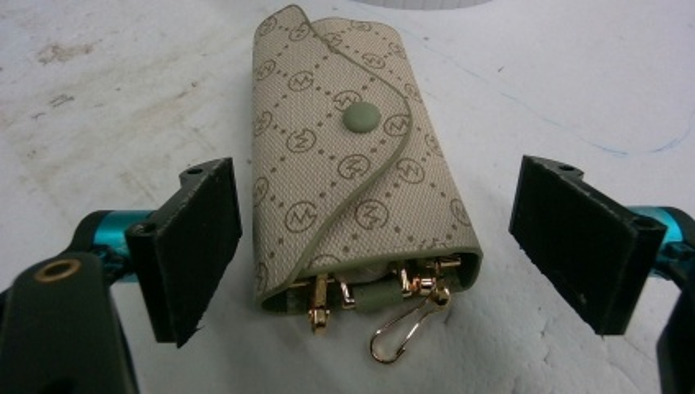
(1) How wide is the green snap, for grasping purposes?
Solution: 1.0 cm
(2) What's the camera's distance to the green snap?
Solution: 9.5 cm
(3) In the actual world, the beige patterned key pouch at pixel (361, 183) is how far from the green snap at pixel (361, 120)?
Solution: 1.9 cm
